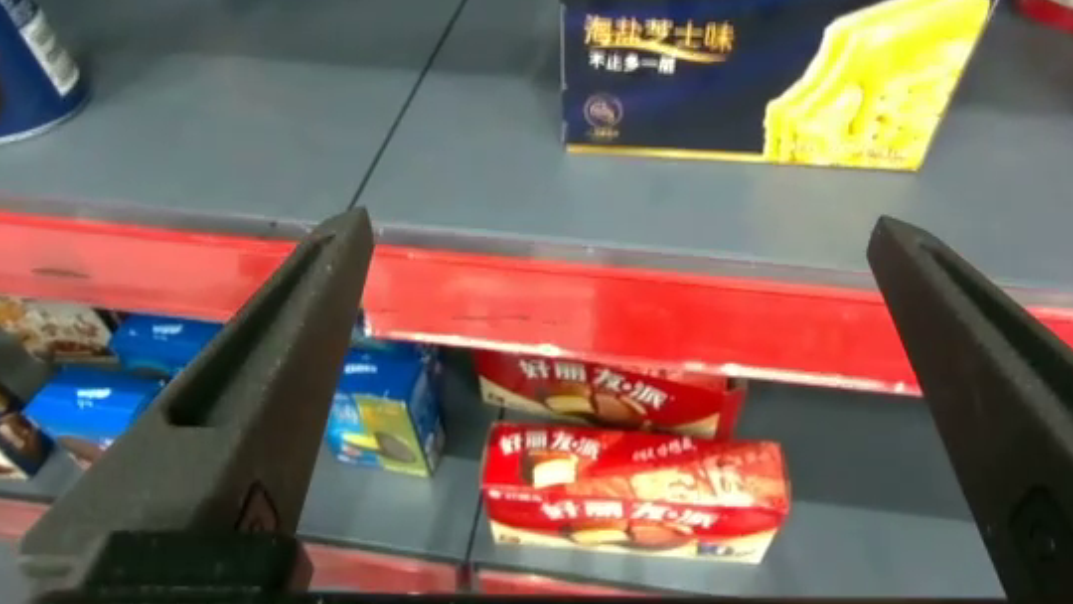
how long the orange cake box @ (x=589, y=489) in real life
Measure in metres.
approximately 0.226 m
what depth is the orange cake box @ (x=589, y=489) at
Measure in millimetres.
approximately 484 mm
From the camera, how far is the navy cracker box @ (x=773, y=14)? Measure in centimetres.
approximately 23.6 cm
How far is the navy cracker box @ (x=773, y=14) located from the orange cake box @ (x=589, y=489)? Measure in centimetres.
approximately 36.8 cm
